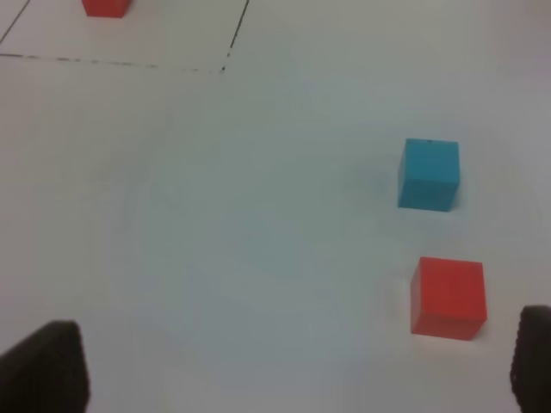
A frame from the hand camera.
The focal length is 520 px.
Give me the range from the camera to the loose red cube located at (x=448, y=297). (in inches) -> 13.3 inches
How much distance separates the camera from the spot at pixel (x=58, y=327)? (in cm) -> 11.1 centimetres
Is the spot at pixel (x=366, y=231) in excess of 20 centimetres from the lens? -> yes
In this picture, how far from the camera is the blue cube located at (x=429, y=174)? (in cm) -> 39.8 centimetres
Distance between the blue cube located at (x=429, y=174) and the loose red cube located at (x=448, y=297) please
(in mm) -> 102 millimetres
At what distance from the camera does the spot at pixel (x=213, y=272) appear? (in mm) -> 391 millimetres
